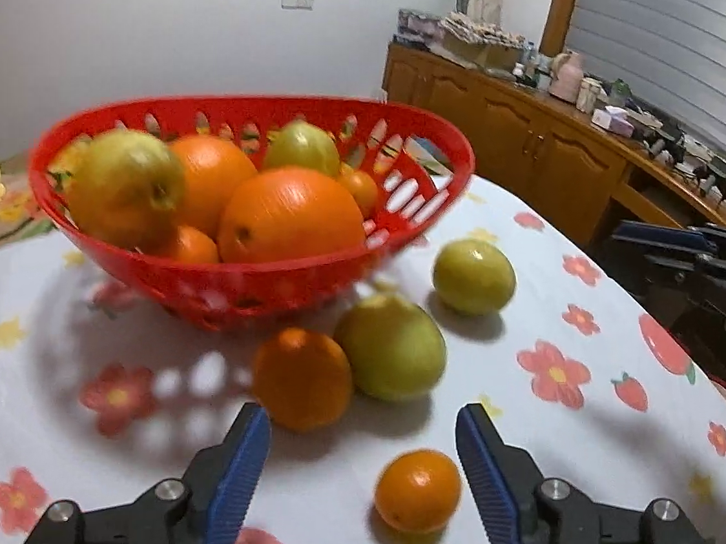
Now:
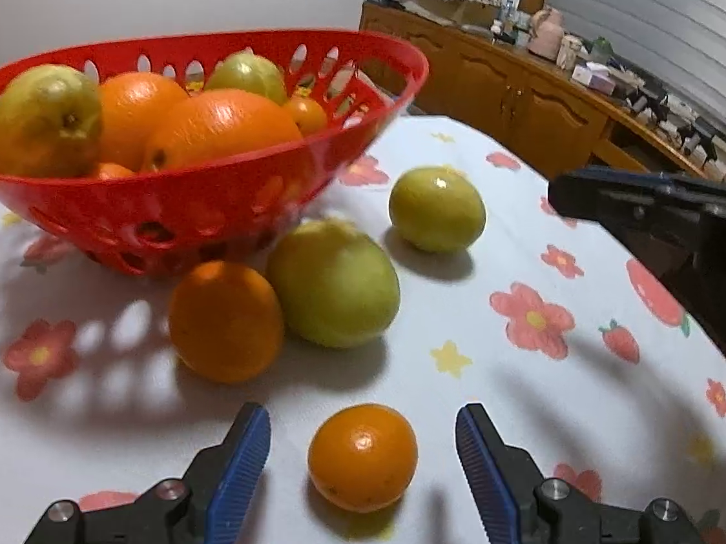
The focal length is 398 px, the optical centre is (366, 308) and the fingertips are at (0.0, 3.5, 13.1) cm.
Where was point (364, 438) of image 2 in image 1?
[423, 476]
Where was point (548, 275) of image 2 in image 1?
[568, 333]
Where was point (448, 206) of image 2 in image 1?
[484, 276]
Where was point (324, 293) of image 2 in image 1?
[388, 358]
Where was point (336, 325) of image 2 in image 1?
[396, 384]
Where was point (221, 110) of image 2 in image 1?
[297, 192]
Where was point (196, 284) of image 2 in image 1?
[283, 350]
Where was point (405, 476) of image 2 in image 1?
[453, 505]
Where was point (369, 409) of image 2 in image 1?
[424, 453]
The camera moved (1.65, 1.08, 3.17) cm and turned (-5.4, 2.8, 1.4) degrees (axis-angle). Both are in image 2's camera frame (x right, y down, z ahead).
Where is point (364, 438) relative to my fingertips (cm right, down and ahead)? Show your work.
In image 1: (423, 476)
Lens distortion: too large to triangulate
Estimated depth ≈ 11.5 cm
Right of the camera = (x − centre x) × depth ÷ focal length = (364 − 366) × 11.5 ÷ 398 = -0.1 cm
Down from the camera = (y − centre y) × depth ÷ focal length = (438 − 308) × 11.5 ÷ 398 = 3.8 cm
From the fingertips = (right, down, depth) − fingertips = (-0.1, 3.8, 11.5) − (0.0, 3.5, 13.1) = (-0.1, 0.3, -1.6) cm
Between the fingers? yes
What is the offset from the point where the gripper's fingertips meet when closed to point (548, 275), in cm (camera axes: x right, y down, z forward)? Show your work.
In image 1: (568, 333)
Lens distortion: too large to triangulate
Estimated depth ≈ 24.2 cm
Right of the camera ≈ 12.0 cm
Down from the camera ≈ -2.2 cm
From the fingertips = (right, down, depth) − fingertips = (12.0, -2.2, 24.2) − (0.0, 3.5, 13.1) = (12.0, -5.7, 11.1) cm
Between the fingers? no
